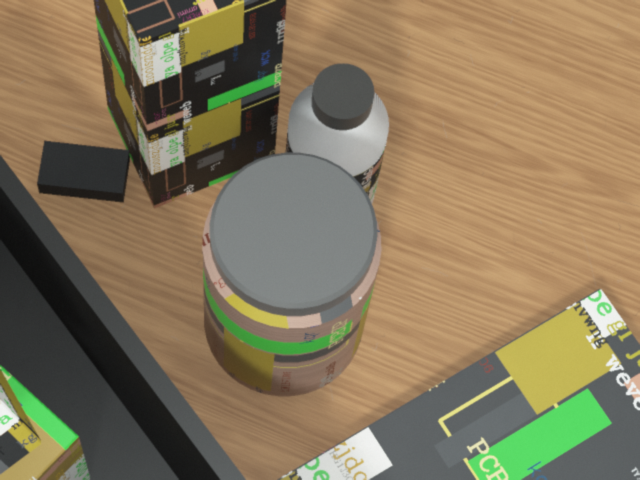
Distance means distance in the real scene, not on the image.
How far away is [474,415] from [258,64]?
0.213 m

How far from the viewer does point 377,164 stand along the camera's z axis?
912 millimetres

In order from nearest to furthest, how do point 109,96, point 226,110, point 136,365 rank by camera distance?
point 136,365
point 226,110
point 109,96

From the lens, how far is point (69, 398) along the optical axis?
0.922m

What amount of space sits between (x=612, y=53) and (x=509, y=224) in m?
0.123

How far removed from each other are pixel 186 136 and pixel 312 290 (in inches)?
5.25

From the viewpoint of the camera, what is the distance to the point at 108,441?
3.000 ft

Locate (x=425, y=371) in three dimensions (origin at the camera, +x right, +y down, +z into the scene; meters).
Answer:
(0.055, 0.069, 0.940)

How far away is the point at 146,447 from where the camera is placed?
0.914 metres

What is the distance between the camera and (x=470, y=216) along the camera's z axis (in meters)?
0.974

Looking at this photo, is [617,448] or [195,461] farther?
[617,448]

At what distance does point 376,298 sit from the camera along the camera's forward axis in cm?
95.4

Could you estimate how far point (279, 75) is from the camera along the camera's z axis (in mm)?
882

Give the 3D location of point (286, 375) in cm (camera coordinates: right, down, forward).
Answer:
(-1.7, 6.7, 89.1)

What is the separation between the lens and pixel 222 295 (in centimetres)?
82.5

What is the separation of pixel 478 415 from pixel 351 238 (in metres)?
0.151

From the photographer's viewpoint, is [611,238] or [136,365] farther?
[611,238]
